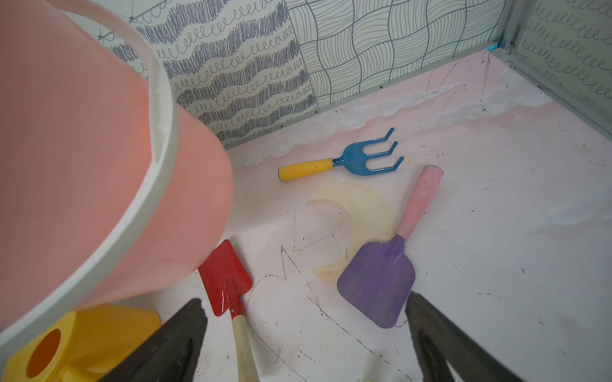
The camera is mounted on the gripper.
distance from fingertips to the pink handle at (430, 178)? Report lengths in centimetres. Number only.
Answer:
26.1
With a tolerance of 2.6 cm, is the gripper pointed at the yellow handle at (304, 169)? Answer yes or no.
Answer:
No.
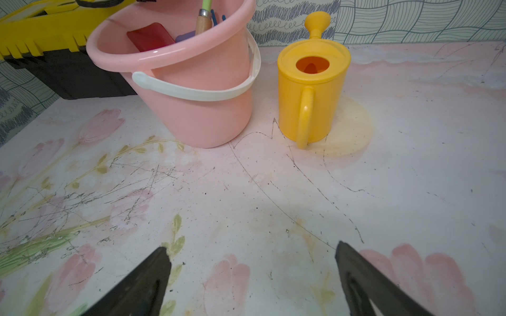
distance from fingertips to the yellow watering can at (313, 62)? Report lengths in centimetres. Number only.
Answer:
24.1
